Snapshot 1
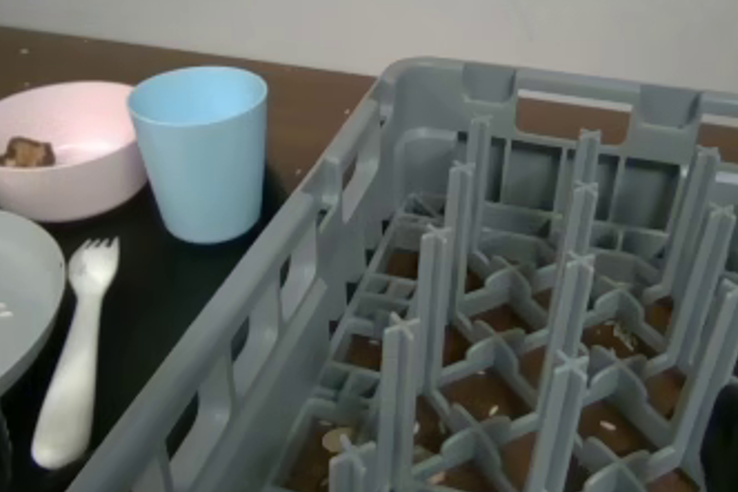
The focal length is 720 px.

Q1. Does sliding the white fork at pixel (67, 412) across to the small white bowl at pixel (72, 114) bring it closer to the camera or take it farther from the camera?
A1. farther

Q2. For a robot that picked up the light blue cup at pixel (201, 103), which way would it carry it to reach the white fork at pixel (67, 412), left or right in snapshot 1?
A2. left

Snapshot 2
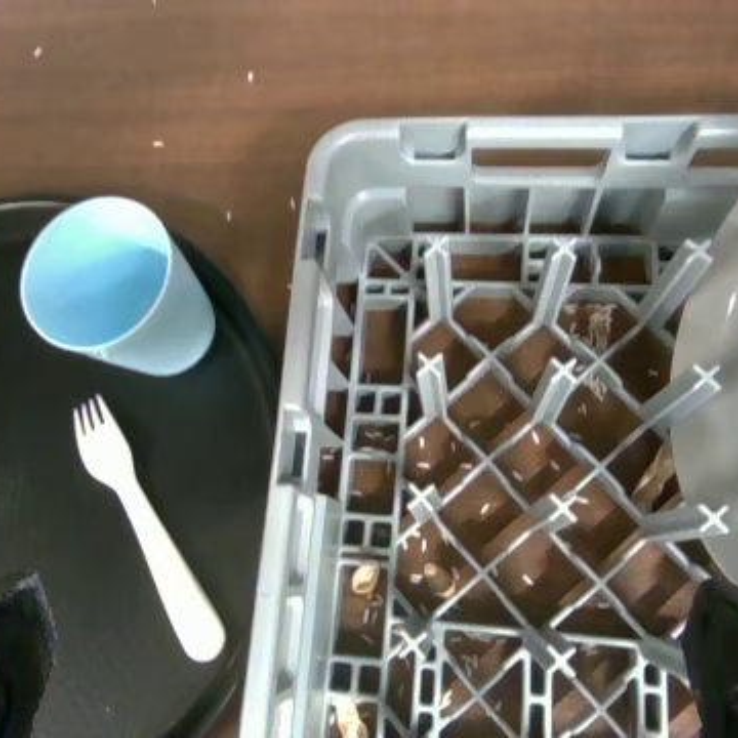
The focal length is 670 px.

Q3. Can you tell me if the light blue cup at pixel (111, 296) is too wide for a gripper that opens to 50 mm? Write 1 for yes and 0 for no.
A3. 1

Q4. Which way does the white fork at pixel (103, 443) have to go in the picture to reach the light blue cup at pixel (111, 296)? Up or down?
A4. up

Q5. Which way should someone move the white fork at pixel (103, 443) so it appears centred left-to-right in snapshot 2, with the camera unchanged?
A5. right

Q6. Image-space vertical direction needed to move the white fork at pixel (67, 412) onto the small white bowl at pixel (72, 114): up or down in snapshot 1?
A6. up

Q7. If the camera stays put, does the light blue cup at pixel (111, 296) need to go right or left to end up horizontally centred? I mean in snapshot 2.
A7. right

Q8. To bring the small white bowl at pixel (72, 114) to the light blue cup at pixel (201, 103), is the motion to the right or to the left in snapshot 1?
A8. right

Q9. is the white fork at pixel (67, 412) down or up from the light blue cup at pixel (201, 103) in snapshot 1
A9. down

